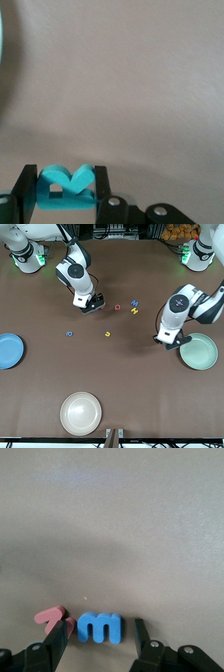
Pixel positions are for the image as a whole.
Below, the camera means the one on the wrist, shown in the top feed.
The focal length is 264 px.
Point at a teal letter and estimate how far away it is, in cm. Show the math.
Location: (63, 189)
Edge pixels: (35, 188), (86, 187)
Span in the image = √((86 - 35)² + (188 - 187)²) = 51 px
True span ≈ 2.9 cm
Depth = focal length × true span / span in the image = 264 × 2.9 / 51 = 15.0 cm
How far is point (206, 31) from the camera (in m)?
0.21
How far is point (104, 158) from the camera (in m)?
0.22
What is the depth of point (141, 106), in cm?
21.6
